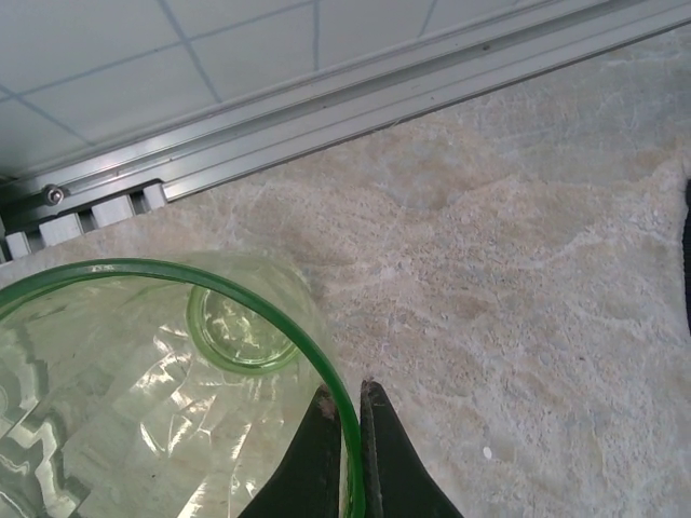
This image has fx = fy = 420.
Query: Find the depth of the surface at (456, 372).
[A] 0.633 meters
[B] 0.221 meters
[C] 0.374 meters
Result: B
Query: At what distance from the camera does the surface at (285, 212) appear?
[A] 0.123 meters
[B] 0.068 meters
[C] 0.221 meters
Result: C
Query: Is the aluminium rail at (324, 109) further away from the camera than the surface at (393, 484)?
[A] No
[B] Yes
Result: B
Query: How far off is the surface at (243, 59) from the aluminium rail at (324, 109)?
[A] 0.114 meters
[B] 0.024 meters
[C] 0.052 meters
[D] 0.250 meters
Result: C
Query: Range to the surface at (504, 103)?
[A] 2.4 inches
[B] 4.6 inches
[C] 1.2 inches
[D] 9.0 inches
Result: D
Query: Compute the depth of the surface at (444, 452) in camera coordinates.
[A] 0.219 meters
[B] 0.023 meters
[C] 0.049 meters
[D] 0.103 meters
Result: A
